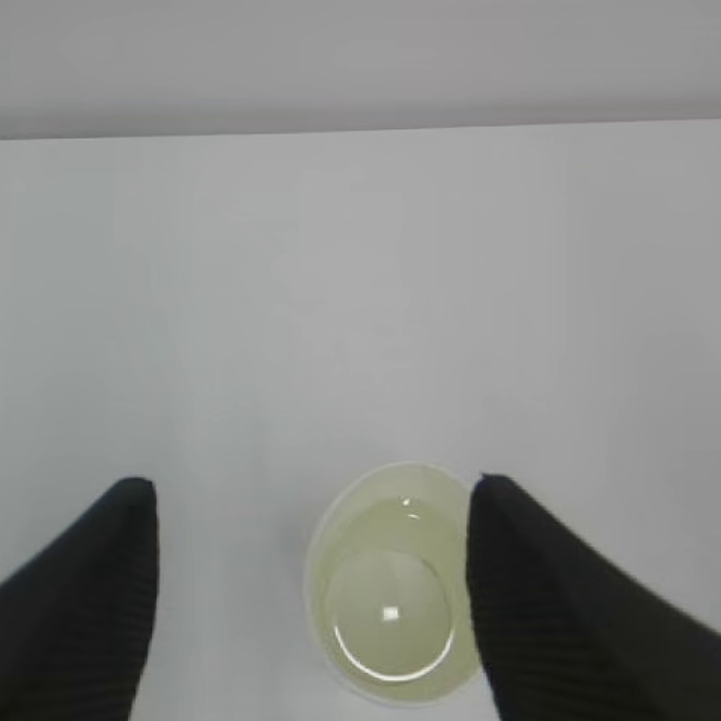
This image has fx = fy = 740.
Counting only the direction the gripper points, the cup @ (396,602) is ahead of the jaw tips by 15.3 centimeters.
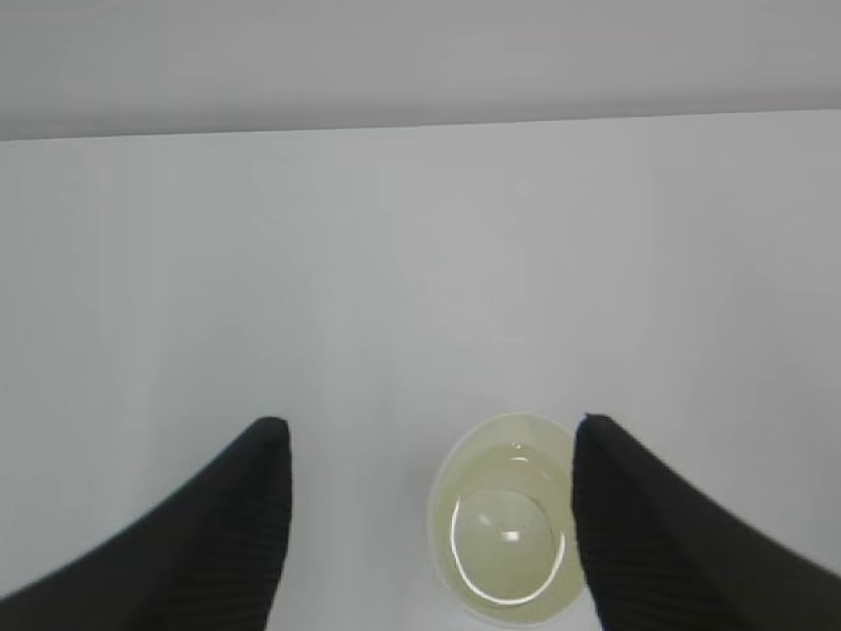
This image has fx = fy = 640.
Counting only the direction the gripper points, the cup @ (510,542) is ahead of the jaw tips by 15.1 centimeters.
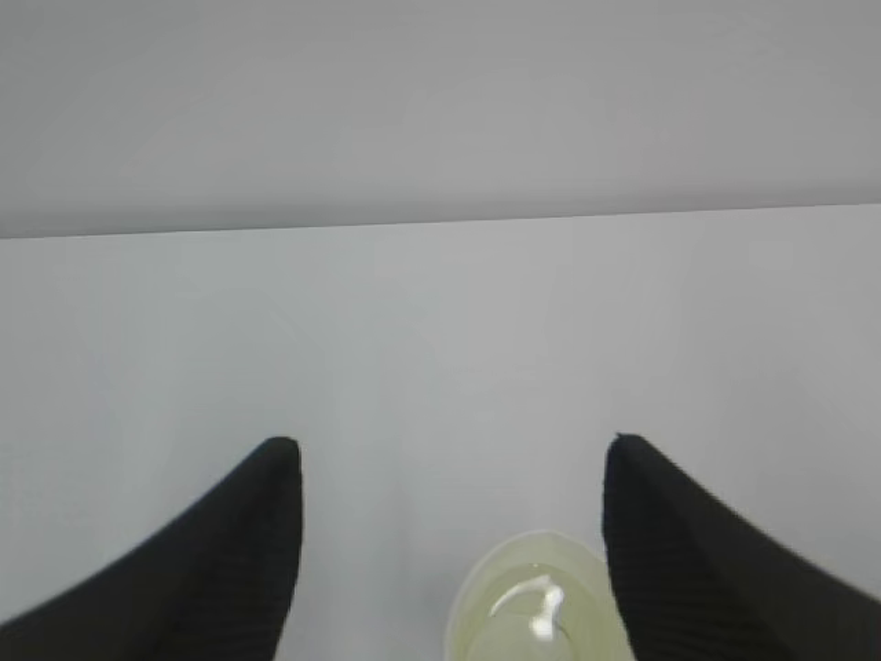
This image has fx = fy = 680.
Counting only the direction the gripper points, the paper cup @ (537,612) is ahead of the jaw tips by 13.0 centimeters.
